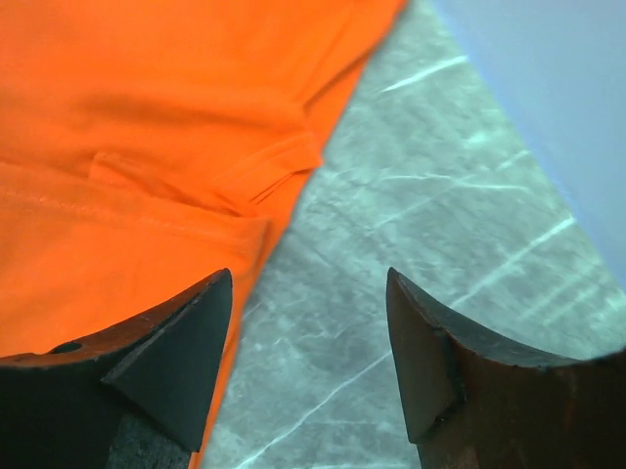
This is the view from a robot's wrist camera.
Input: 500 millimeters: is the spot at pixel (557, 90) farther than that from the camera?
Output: no
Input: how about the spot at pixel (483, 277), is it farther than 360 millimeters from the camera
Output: no
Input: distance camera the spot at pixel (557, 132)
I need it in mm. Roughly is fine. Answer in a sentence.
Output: It's 252 millimeters away.
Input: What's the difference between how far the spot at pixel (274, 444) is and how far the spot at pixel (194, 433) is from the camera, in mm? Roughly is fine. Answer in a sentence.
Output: It's 122 millimeters farther away.
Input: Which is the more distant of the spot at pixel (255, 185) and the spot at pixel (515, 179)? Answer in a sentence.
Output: The spot at pixel (515, 179), it's more distant.
